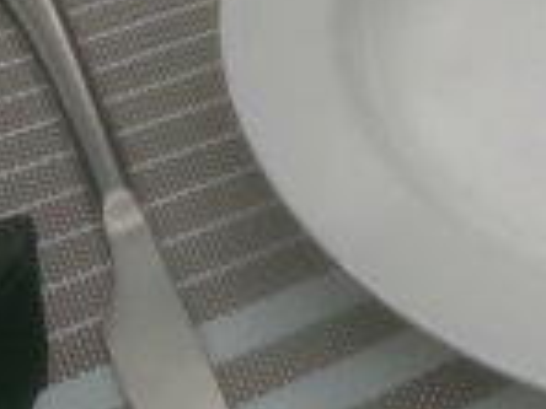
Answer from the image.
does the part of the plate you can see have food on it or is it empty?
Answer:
looks empty
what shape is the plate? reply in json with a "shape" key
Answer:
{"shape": "round"}
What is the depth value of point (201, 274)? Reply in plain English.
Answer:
Looking through the camera, point (201, 274) is about 20.4 cm away.
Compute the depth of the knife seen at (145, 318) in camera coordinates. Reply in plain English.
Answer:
The knife seen at (145, 318) appears at a camera distance of 19.4 cm.
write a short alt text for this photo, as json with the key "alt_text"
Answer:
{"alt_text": "a metal table knife beside a white plate on a striped woven placemat"}
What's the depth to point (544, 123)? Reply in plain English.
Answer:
The depth of point (544, 123) is 22.2 cm.
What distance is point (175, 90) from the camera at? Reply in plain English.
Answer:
Point (175, 90) has a depth from the camera of 23.4 cm.
